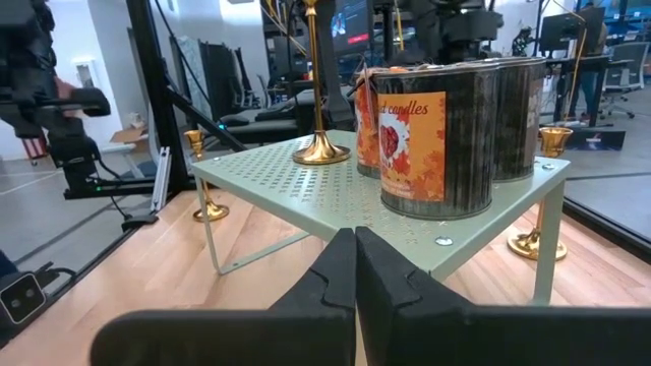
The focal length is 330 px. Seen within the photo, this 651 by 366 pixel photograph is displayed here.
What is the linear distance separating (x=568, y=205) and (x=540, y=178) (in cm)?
36.9

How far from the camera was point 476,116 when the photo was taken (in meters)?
0.17

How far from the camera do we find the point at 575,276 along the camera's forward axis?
14.92 inches

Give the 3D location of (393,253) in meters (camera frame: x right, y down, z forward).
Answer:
(0.017, 0.017, 0.084)

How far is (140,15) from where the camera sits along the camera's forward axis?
65.0 centimetres

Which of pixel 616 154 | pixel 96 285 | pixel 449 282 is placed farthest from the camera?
pixel 616 154

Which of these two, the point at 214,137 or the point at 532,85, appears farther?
the point at 214,137

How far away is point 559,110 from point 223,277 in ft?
13.02

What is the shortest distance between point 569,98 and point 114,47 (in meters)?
4.67

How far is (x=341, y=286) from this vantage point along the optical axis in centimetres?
6.7

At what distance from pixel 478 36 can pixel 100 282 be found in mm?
596

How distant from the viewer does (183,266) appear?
466 mm

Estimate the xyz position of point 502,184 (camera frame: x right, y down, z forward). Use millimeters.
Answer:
(127, 0, 234)

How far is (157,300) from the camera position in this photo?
39.9 centimetres

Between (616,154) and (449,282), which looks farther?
(616,154)

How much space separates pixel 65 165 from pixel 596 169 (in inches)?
143.05

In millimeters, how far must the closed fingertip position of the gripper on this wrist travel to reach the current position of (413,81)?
95

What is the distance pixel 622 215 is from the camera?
213.4 centimetres

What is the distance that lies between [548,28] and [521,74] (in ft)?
12.66

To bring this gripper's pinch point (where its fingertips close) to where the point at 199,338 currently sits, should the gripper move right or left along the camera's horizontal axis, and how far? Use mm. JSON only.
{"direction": "left", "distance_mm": 24}

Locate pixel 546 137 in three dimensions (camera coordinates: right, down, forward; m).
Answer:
(0.261, -0.056, 0.386)

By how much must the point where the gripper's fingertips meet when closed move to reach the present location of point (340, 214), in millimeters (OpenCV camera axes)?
(-1, 0, 103)

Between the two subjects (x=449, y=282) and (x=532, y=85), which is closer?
(x=532, y=85)

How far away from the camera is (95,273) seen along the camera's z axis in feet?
1.53

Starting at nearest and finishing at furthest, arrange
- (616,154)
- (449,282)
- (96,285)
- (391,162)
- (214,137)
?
(391,162) → (449,282) → (96,285) → (214,137) → (616,154)

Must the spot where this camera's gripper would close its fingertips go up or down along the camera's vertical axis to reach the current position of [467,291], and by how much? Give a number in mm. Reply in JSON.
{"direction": "down", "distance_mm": 102}

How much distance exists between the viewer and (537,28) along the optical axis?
318.6cm
